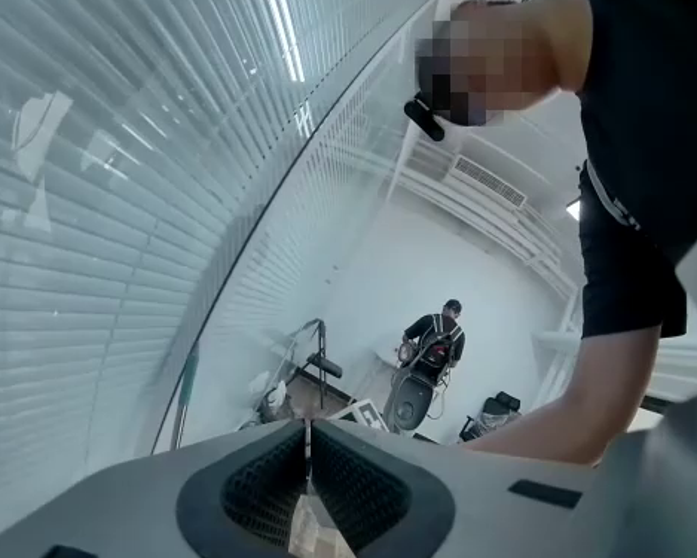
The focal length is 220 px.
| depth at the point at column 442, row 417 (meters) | 2.49 |
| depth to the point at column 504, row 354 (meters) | 2.68 |
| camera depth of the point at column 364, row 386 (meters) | 2.57 |
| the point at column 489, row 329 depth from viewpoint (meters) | 2.74 |
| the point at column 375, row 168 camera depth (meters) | 1.20 |
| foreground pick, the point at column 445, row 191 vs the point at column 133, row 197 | point at column 133, row 197 |
